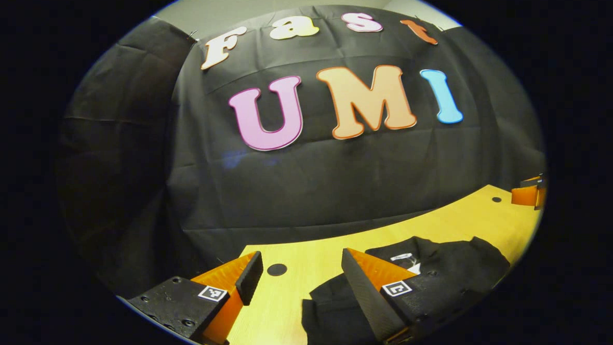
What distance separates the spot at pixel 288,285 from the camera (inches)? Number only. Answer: 11.1
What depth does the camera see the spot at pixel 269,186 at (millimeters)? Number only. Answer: 614
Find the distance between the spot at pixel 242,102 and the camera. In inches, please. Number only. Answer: 22.7
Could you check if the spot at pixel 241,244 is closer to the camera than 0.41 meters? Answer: No.
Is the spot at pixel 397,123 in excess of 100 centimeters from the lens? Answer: No.
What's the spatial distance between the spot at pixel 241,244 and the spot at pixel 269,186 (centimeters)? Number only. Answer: 36.3
